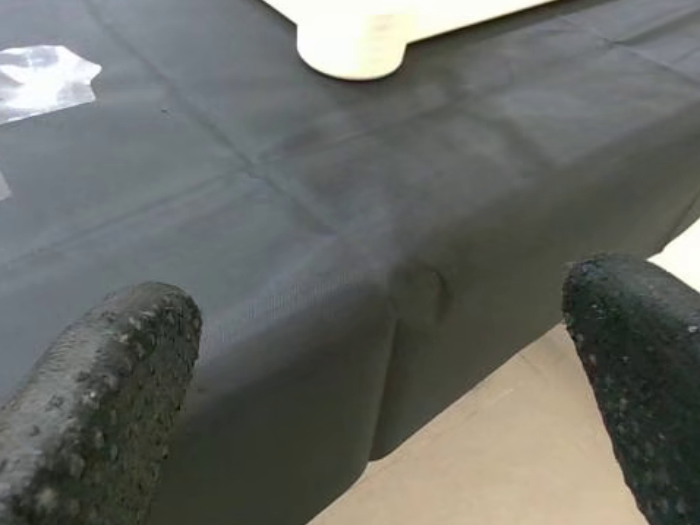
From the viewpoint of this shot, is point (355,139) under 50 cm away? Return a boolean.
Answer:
true
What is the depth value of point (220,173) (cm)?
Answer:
21.5 cm
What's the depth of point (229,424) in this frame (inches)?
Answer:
6.5 in
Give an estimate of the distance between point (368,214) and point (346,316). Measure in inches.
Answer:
1.7 in
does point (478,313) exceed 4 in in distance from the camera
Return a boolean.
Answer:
true
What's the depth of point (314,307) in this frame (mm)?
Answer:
182 mm
